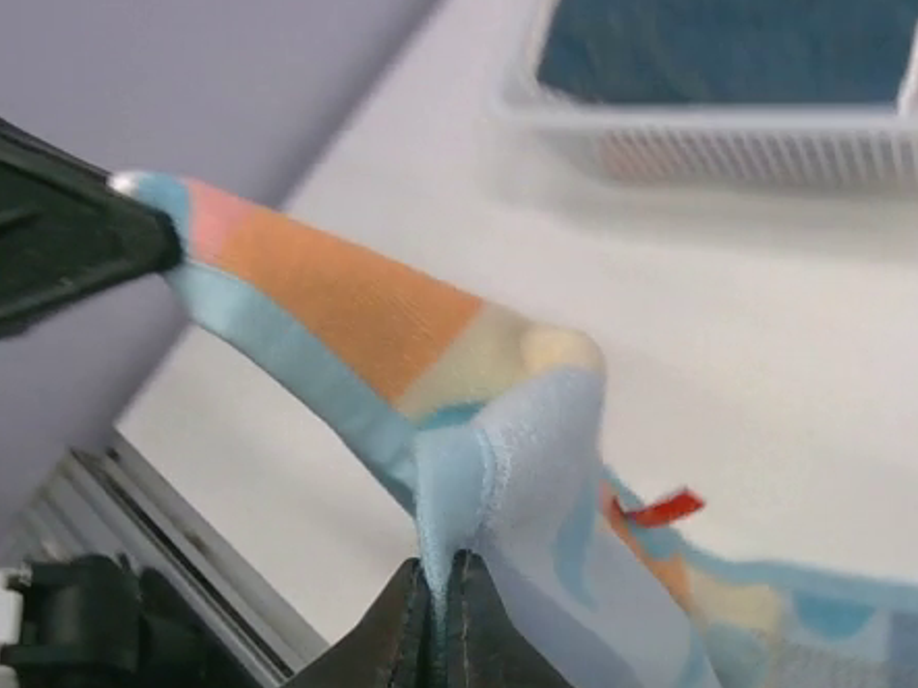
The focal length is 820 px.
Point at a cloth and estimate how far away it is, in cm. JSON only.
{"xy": [643, 36], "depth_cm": 53.6}
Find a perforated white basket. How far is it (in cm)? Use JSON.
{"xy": [651, 146], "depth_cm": 52.7}
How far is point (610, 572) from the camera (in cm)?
21.1
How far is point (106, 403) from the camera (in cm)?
79.9
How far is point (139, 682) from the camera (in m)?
0.539
